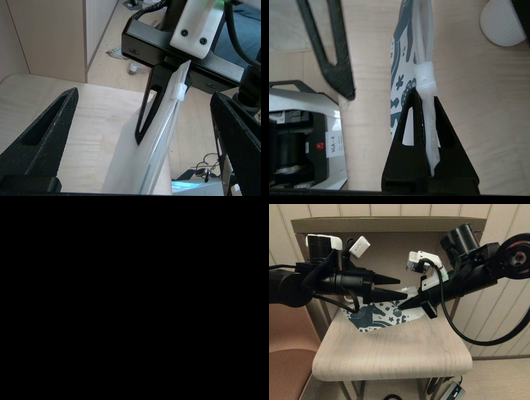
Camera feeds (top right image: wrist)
Q1. From where the camera stands, is pixel (348, 169) or pixel (289, 140) closer?
A1. Pixel (348, 169)

Q2. Distance of pixel (348, 169) relative to pixel (379, 152)?
A2. 5.1 cm

Q3. I need to know which is nearer the camera, pixel (379, 152) or pixel (280, 22).
A3. Pixel (379, 152)

Q4. Pixel (287, 74) — depth?
A4. 106.1 cm

Q5. From where this photo was taken, how far away is pixel (295, 39)?
A5. 112.4 cm

Q6. camera to pixel (525, 99) distance pls
A6. 29.0 cm

